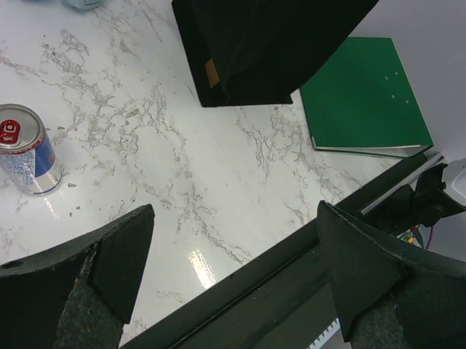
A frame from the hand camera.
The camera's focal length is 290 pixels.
If the hand keeps moving straight where it points, how far until the fingertips are level with the red-topped can @ (28, 160)? Round it.
Answer: Roughly 11 centimeters.
is the red-topped can @ (28, 160) left of the jaws
Answer: Yes.
